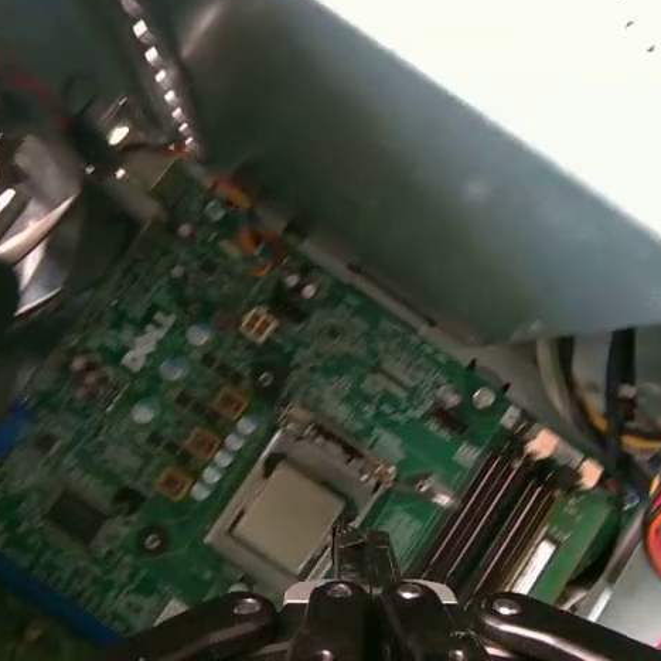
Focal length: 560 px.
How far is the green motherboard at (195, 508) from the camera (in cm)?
21.2
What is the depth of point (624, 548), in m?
0.23
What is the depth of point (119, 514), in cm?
21.0
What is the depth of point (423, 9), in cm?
8.7
